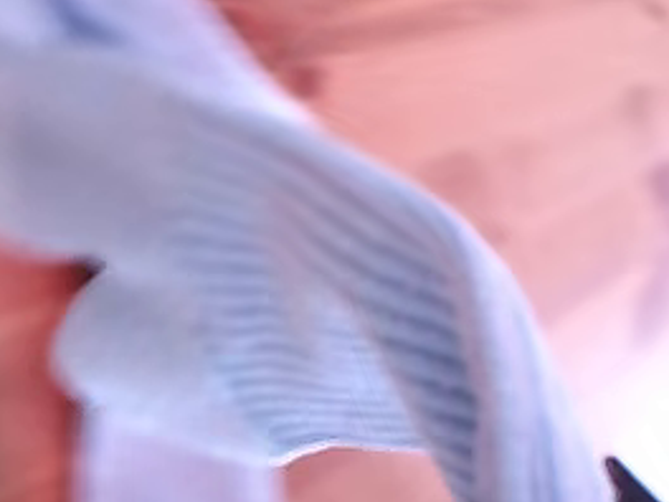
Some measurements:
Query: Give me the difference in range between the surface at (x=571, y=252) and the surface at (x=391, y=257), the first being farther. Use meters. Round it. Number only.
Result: 0.37
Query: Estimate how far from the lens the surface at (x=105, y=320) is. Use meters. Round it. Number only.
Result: 0.31
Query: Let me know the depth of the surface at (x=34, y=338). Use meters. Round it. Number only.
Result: 0.32
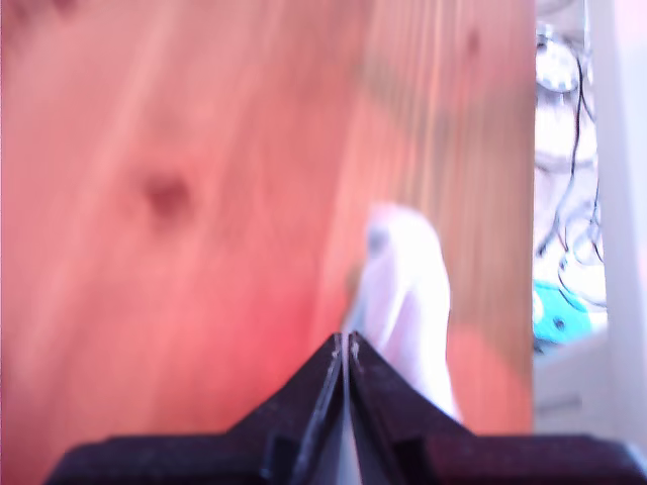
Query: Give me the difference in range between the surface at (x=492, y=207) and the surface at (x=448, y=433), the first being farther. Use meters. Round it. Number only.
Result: 0.13
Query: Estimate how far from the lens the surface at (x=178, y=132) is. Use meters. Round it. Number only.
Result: 0.19
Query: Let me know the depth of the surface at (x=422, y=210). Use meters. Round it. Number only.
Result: 0.20
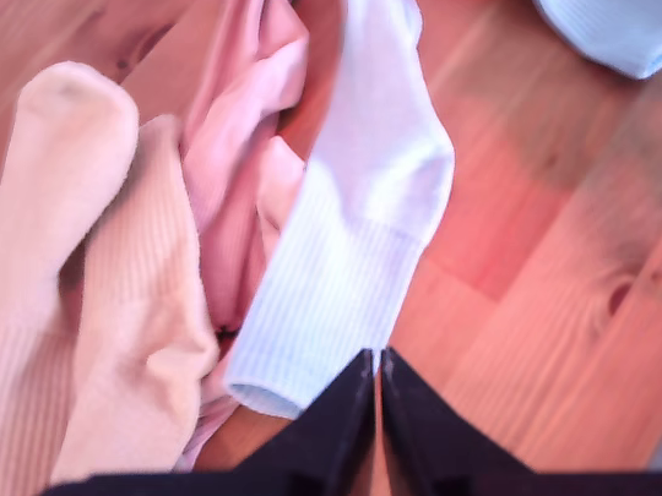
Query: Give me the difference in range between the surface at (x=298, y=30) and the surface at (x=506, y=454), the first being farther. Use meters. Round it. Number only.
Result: 0.20
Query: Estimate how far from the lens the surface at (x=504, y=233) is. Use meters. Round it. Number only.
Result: 0.26
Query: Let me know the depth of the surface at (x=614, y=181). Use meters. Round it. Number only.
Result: 0.26
